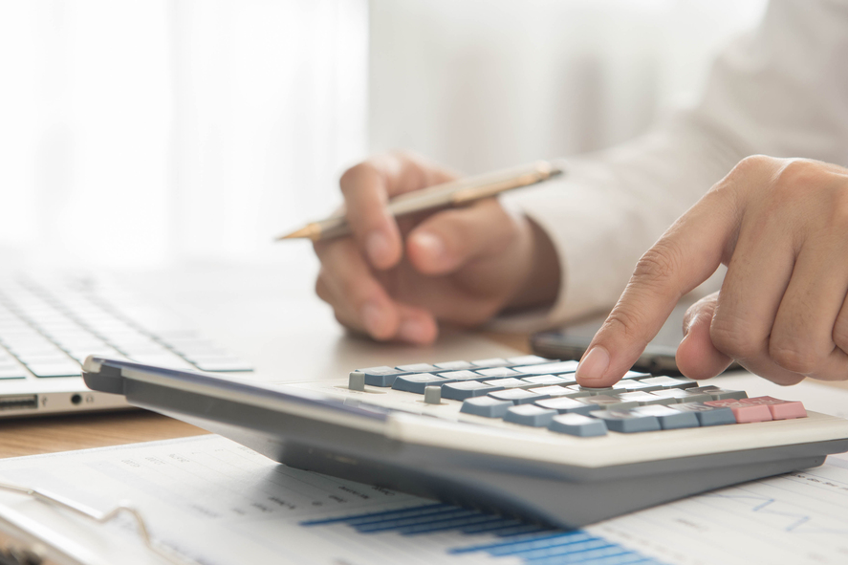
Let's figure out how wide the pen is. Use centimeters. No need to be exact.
1cm.

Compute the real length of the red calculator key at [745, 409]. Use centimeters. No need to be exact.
2cm.

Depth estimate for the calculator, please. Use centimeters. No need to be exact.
28cm.

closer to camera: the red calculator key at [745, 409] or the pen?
The red calculator key.

